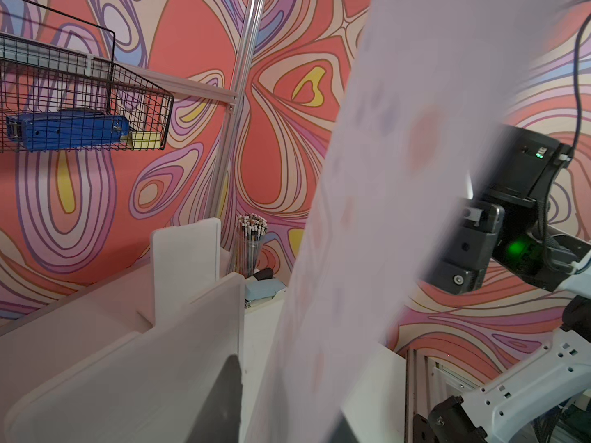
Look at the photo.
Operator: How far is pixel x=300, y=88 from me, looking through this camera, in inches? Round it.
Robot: 30 in
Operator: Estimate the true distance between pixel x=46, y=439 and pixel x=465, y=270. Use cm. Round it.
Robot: 31 cm
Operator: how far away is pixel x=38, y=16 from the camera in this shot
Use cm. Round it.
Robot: 37 cm
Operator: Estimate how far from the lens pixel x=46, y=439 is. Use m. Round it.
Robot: 0.16 m
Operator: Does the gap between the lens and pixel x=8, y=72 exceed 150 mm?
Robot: yes
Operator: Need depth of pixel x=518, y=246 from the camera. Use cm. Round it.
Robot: 31 cm
